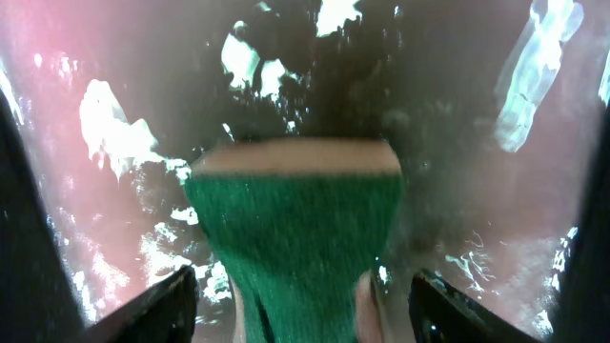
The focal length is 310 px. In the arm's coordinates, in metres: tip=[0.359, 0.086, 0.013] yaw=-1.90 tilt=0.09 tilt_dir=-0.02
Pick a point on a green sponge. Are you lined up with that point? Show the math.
Green sponge: at (295, 237)
Where the gripper would land: (301, 283)
Error right in the image ≈ -0.001 m
Error up in the image ≈ 0.021 m
Image right, in the arm's axes = (cos(yaw), sin(yaw)) = (cos(-1.90), sin(-1.90)) = (-0.323, -0.946)
Image up, in the arm's axes = (-sin(yaw), cos(yaw)) = (0.946, -0.323)
Move = error right × image right + error up × image up = -0.001 × (-0.323, -0.946) + 0.021 × (0.946, -0.323) = (0.020, -0.006) m
New position = tip + move = (0.359, 0.086) + (0.020, -0.006) = (0.379, 0.080) m
Distance to move = √(0.020² + (-0.006)²) = 0.021 m
Lined up (within 0.02 m)? 0.021 ≥ 0.02, so no
